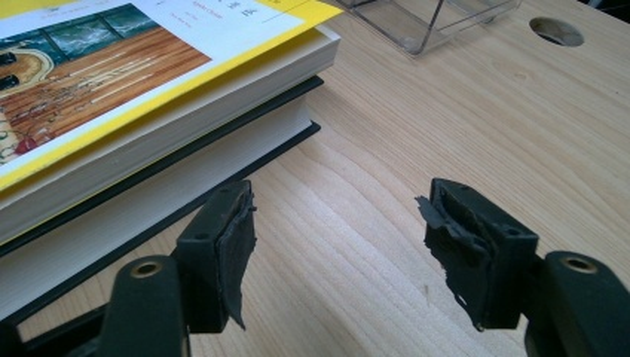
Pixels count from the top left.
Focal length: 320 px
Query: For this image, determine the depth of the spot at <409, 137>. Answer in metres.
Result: Looks like 0.205 m.
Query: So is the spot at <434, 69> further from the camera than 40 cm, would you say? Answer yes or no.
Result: no
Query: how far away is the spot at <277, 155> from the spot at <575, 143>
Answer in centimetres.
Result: I'd say 20.0 cm.
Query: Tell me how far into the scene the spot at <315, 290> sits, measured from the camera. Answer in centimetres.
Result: 14.5 cm, roughly.
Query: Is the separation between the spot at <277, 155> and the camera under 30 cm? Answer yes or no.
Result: yes
